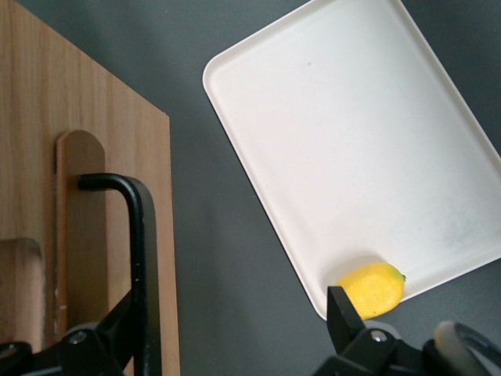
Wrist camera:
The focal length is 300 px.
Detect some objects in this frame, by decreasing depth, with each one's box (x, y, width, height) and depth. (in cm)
- white tray: [204, 0, 297, 319], 37.8 cm
- yellow lemon: [336, 262, 69, 58], 32.3 cm

